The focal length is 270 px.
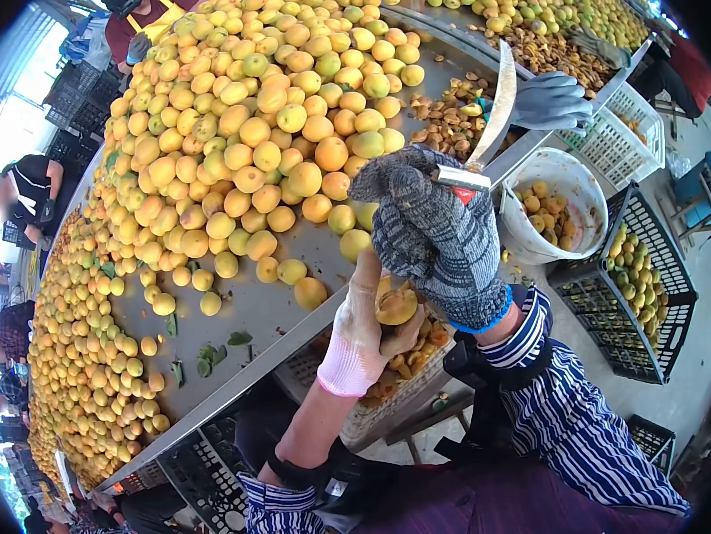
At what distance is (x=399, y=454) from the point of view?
678 millimetres

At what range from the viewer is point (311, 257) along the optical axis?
40.8cm

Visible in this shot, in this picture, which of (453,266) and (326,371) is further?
(326,371)

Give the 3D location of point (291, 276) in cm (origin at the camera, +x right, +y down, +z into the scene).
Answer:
(-9.0, 1.3, 37.4)

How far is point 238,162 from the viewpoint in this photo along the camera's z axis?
0.35 m

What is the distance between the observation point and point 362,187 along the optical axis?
0.441 feet

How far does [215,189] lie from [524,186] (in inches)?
31.03

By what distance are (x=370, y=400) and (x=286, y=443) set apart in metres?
0.52

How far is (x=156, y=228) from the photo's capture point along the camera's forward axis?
16.30 inches

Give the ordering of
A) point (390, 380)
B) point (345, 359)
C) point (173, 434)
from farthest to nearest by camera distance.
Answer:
point (390, 380) > point (173, 434) > point (345, 359)

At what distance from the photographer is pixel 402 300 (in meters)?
0.23

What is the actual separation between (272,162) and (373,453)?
810 millimetres

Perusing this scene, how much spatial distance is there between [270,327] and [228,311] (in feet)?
0.29

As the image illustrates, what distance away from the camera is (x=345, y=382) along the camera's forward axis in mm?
219

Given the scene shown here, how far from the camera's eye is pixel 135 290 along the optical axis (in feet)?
1.62

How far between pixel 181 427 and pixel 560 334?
996 millimetres

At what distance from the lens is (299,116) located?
347mm

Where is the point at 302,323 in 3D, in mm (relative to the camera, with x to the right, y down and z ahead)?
(-69, 74, 346)

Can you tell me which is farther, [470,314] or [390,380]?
[390,380]

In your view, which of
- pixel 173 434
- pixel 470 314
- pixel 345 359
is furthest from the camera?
pixel 173 434

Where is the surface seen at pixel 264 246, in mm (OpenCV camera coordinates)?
(-136, -31, 392)

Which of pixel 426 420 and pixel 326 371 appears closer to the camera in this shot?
pixel 326 371

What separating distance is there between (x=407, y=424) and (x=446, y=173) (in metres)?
0.75
